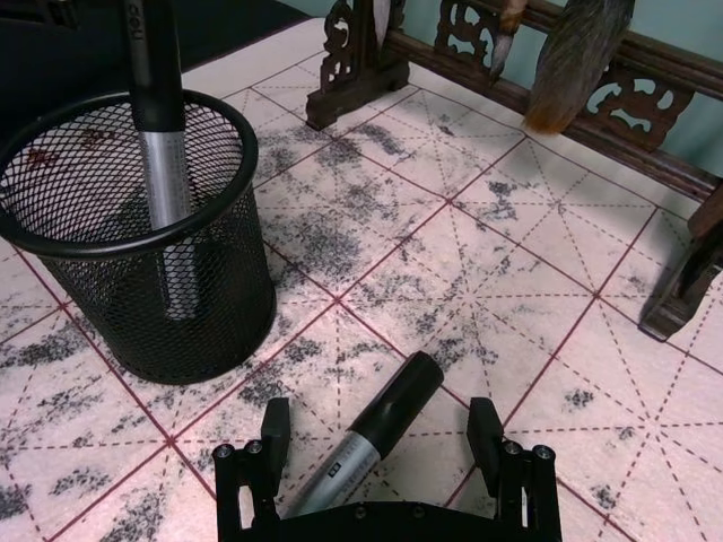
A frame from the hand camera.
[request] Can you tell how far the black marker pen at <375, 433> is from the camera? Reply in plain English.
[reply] Seen from the camera, the black marker pen at <375, 433> lies at a depth of 17.9 cm.
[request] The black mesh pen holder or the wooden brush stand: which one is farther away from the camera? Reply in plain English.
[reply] As for the black mesh pen holder and the wooden brush stand, the farther away is the wooden brush stand.
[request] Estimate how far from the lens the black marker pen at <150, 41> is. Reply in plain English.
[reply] Looking through the camera, the black marker pen at <150, 41> is about 15.2 cm away.
